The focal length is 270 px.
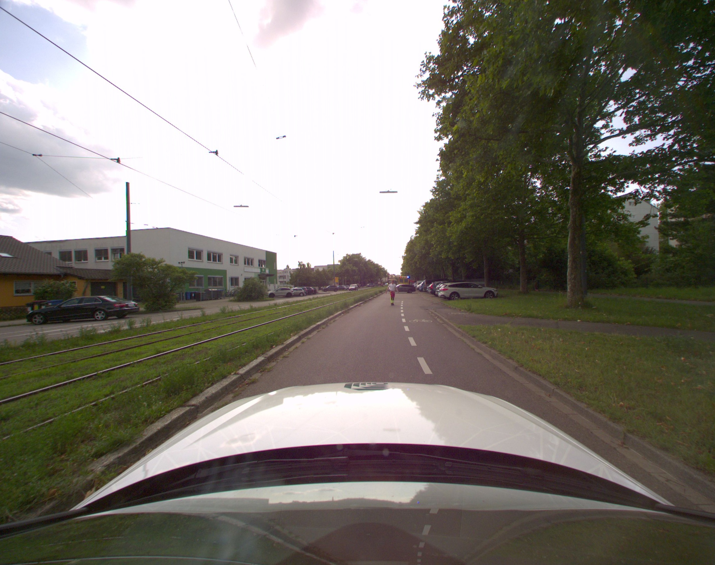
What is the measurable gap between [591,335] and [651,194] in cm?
1099

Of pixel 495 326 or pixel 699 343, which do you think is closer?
pixel 699 343

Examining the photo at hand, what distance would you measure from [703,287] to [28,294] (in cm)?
5063

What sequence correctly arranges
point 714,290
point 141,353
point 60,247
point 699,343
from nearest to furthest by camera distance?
point 699,343 < point 141,353 < point 714,290 < point 60,247

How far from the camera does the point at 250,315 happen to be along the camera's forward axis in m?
14.6

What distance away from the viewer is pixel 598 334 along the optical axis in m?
6.35

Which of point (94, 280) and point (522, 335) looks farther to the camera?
point (94, 280)

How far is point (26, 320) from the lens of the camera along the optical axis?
1680 cm

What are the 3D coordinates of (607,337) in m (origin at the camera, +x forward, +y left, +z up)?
(5.85, -5.36, -1.23)

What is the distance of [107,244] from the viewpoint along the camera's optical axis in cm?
3503

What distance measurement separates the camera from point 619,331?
6676mm

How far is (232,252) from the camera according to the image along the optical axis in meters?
46.3

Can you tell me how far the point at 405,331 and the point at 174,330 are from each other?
859cm

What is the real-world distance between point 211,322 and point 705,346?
14764 mm

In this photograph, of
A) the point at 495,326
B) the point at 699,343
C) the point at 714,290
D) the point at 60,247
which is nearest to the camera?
the point at 699,343

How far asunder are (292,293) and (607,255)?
38419 mm

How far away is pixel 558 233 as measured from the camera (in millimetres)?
19481

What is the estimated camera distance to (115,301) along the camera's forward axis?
51.0 ft

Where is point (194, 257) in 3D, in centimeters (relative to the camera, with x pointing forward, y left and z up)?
(3803, 2385, 328)

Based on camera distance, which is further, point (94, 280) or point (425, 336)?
point (94, 280)

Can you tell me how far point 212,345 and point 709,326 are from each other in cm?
1295

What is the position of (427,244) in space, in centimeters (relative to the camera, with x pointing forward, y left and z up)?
(3362, -817, 449)

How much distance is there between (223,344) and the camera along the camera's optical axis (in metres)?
7.31
